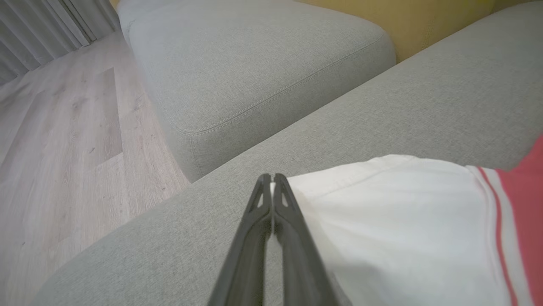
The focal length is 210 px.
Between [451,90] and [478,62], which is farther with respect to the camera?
[478,62]

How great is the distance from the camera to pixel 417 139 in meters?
0.206

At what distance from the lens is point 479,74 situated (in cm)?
25.0

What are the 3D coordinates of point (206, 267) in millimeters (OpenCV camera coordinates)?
(-55, 90, 175)

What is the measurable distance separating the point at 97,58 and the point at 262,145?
2.549 meters

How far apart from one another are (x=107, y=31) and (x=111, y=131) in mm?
2337

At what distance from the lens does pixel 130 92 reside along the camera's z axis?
127.6 centimetres

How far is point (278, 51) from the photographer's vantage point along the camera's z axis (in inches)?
16.93

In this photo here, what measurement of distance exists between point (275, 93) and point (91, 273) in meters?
0.361

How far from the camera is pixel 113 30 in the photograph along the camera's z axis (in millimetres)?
2474

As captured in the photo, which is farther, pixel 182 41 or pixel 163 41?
pixel 163 41

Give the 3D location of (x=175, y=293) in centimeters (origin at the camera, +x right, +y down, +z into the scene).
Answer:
(-7.9, 10.9, 16.7)

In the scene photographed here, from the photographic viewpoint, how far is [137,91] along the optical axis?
4.175ft

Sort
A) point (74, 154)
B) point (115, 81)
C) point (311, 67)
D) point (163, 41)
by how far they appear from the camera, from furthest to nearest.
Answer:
point (115, 81) > point (74, 154) > point (163, 41) > point (311, 67)

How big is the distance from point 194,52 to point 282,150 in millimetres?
405

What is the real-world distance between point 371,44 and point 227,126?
0.364 metres

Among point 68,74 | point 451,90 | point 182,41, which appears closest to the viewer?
point 451,90

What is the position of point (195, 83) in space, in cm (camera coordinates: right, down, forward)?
(-15.4, -15.9, 41.8)

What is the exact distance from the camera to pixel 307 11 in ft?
1.868

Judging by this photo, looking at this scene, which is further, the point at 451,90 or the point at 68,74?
the point at 68,74

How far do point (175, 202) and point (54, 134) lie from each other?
148.6 cm

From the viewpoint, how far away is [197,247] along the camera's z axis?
0.190 m

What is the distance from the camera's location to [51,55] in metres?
2.301
